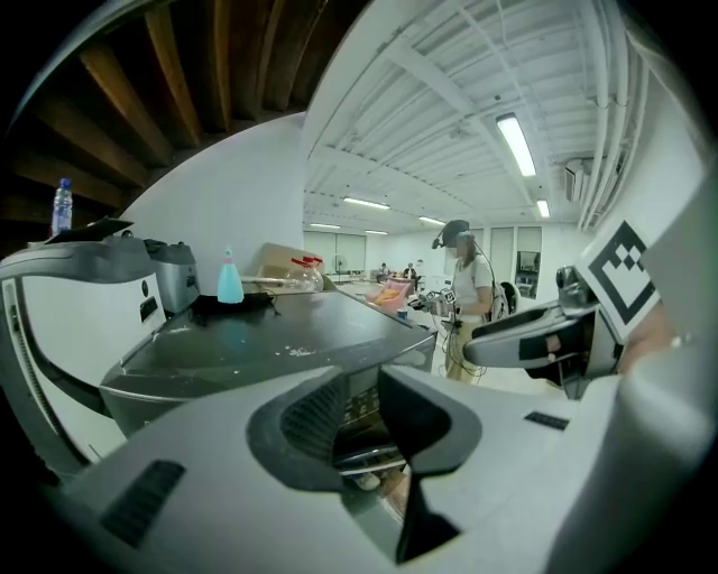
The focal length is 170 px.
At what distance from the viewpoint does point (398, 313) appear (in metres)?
1.146

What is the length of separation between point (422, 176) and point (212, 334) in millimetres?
3640

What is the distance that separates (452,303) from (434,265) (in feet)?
15.548

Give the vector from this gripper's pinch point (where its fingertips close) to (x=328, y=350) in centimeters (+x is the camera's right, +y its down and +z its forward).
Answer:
(-6.2, 5.8, 15.9)

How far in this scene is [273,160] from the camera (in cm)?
126.3

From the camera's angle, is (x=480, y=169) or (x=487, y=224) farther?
(x=487, y=224)

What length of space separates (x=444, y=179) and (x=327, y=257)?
4.571 metres

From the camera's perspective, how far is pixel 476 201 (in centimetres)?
348.0

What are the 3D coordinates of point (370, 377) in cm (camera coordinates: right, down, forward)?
(1.5, 14.0, 23.4)

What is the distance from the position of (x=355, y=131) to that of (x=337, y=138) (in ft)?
0.950

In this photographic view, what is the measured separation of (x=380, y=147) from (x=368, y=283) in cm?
440.9

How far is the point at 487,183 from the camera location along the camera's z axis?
2.515 m

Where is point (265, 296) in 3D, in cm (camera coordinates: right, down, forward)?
(-31.2, 4.1, 51.0)

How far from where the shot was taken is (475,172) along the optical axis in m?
2.259

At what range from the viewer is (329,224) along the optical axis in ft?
18.424

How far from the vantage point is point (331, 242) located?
20.153 feet

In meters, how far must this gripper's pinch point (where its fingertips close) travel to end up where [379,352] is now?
0.170

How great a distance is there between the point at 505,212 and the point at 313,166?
4930mm

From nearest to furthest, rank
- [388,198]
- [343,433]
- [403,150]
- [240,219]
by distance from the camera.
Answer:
[343,433], [240,219], [403,150], [388,198]

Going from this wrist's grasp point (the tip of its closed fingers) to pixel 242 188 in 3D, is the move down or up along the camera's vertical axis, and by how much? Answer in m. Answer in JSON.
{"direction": "up", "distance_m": 0.873}

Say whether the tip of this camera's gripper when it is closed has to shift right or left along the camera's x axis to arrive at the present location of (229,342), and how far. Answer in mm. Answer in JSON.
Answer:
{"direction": "left", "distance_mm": 249}

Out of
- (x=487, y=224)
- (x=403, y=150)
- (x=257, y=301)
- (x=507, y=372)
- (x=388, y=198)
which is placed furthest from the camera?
(x=487, y=224)

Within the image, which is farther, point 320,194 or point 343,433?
point 320,194

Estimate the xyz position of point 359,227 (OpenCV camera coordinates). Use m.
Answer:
(-0.042, -1.991, 5.707)

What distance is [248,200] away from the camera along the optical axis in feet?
4.008

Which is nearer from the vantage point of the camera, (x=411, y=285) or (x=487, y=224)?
(x=411, y=285)

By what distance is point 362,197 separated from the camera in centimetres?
417.1
